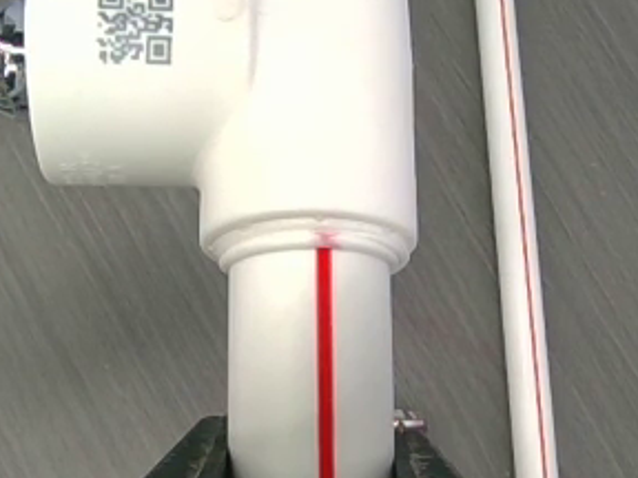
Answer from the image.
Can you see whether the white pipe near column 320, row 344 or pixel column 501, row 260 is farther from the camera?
It would be pixel column 501, row 260.
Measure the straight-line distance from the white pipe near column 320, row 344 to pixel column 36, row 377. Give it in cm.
Close to 40.5 centimetres.
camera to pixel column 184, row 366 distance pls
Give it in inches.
Depth: 19.8 inches.
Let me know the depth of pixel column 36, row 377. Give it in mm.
Roughly 488 millimetres from the viewpoint.
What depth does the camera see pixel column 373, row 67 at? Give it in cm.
Estimated at 13.5 centimetres.
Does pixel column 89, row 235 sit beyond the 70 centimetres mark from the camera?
No
